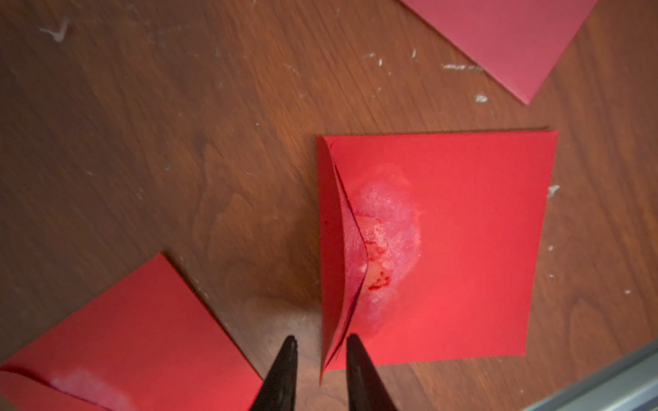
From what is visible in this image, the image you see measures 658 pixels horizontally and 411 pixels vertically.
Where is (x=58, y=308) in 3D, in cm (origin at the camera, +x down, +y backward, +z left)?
(4.6, -11.4, 13.3)

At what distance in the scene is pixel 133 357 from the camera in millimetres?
117

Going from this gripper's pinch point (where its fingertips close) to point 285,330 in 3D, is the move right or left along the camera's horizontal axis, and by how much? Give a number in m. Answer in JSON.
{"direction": "left", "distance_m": 0.020}

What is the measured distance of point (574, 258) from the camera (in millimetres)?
117

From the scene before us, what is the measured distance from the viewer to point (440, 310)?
0.393 feet

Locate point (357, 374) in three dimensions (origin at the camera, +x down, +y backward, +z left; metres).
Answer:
(0.049, -0.072, -0.010)

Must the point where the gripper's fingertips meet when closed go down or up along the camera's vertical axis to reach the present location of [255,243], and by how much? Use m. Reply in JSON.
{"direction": "up", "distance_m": 0.035}

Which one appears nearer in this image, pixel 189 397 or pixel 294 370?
pixel 294 370

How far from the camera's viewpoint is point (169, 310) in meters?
0.114

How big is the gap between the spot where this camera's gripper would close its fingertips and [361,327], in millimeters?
31

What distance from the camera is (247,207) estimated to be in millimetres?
108

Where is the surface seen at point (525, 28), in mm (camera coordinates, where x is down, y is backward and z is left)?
(-72, -98, -86)

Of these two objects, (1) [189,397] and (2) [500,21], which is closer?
(2) [500,21]

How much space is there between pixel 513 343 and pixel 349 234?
110mm

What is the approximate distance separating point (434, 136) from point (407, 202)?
0.030m

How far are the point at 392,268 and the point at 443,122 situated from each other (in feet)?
0.224

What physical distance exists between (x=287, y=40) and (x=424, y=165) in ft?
0.260

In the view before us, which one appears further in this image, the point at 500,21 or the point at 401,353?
the point at 401,353

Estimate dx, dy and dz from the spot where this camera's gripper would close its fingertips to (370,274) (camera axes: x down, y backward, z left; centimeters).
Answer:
(-2.0, -1.8, -2.2)

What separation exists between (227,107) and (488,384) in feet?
0.633

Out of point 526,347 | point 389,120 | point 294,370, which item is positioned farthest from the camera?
point 526,347

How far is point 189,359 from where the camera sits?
0.119m

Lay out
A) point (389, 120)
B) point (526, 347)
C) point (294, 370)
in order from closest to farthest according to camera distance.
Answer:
point (294, 370) → point (389, 120) → point (526, 347)

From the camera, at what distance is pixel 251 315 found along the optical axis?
0.118 m

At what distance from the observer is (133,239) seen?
0.358 ft

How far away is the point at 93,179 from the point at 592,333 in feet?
0.868

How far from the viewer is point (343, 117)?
10.3 cm
